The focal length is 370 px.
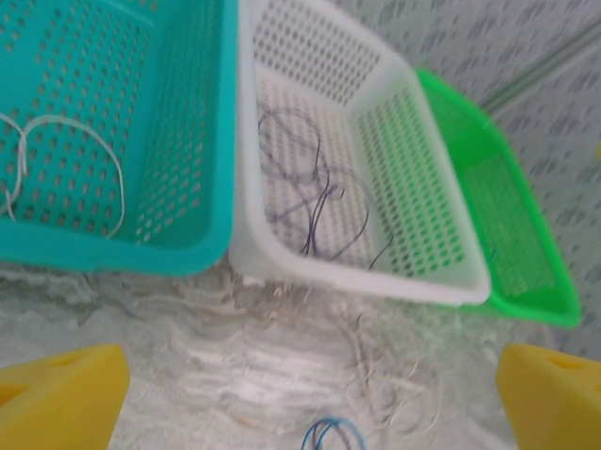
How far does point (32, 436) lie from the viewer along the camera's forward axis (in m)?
0.065

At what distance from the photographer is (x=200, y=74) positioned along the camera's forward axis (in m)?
0.279

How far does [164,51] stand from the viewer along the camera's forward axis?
36.6cm

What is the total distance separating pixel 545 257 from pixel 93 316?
0.576 meters

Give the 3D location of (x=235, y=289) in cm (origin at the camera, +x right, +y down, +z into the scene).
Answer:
(-5.4, 5.3, 30.9)

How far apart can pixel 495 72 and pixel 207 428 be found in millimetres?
832

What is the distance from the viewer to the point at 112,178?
28.4 cm

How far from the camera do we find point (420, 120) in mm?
452

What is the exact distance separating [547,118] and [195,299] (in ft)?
2.609

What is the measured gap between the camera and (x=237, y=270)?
11.79 inches

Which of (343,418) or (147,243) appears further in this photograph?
(343,418)

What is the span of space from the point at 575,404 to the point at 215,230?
16.3 centimetres

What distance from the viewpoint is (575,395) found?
0.219 ft

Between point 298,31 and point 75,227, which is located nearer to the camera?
point 75,227

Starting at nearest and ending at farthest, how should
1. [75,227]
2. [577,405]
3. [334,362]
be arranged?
[577,405] → [75,227] → [334,362]

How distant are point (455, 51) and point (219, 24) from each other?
56.8 cm

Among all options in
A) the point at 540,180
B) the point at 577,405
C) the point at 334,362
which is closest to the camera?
the point at 577,405

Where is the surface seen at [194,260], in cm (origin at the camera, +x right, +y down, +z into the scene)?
(-5.2, 1.7, 18.1)

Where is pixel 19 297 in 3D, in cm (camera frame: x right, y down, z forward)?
(-16.7, 4.3, 22.0)

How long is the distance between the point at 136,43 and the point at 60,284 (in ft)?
0.811

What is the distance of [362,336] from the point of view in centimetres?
36.8

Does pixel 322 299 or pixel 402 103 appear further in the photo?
pixel 402 103

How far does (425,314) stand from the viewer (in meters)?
0.445
